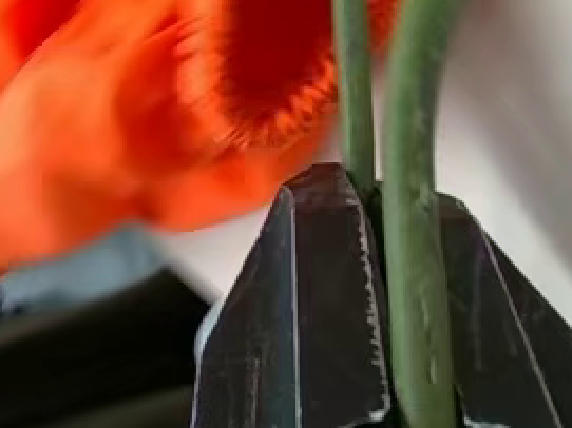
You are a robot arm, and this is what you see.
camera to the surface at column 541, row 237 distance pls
119 mm
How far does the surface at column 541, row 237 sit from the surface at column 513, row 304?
54 mm
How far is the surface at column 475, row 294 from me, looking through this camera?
69 mm
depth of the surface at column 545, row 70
110 mm
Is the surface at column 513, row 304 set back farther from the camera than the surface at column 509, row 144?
Nope
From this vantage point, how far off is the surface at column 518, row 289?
70 mm
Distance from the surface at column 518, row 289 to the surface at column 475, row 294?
4 mm
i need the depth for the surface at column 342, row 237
72 mm
